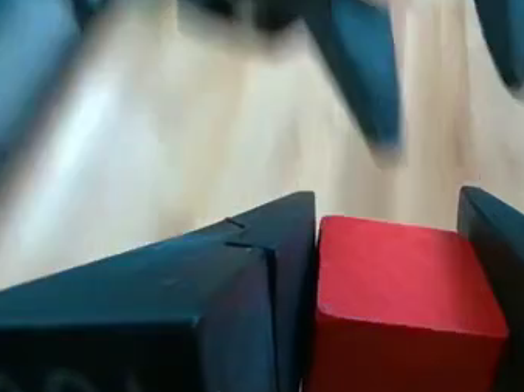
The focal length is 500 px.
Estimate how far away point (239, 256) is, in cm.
6.3
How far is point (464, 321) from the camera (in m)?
0.076
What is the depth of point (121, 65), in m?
0.515
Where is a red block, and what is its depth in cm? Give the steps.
Position in the image: (335, 295)
Opposite edges: (316, 308), (504, 323)
Size in the image = √((504 - 316)² + (323 - 308)²) = 189 px
Actual size ≈ 2.9 cm
Depth = focal length × actual size / size in the image = 500 × 2.9 / 189 = 7.7 cm
